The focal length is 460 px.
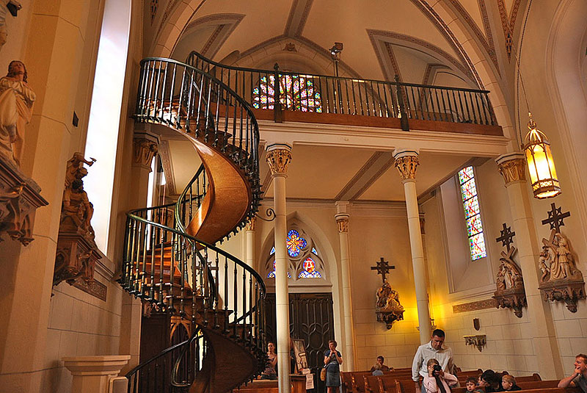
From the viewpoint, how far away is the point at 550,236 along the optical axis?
27.8ft

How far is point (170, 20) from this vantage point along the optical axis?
28.1ft

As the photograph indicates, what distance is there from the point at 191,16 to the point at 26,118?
6.89 m

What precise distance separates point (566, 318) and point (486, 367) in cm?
309

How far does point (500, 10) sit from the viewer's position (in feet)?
31.9

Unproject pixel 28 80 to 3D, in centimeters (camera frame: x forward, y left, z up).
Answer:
(323, 184, 80)

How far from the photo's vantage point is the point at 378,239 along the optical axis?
43.3 feet

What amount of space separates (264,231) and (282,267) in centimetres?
468

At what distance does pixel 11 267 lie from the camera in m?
2.86

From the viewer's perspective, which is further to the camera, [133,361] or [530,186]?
[530,186]

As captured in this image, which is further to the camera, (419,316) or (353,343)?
(353,343)

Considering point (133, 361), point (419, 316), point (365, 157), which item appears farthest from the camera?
point (365, 157)

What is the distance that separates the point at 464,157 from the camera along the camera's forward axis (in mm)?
10219

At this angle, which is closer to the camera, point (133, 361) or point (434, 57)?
point (133, 361)

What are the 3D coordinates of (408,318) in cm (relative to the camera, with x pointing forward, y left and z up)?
(1261, -312, -330)

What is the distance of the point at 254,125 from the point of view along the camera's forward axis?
725cm

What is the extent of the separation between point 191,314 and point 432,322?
8.50 meters

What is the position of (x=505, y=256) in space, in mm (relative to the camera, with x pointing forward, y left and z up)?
(9789, -4474, -1252)

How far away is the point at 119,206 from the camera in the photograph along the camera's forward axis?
23.2 feet

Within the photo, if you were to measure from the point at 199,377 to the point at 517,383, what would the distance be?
4.46m

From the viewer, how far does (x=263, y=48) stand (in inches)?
515

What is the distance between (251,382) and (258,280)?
2.32m

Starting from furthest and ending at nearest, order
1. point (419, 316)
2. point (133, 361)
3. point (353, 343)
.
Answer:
1. point (353, 343)
2. point (419, 316)
3. point (133, 361)
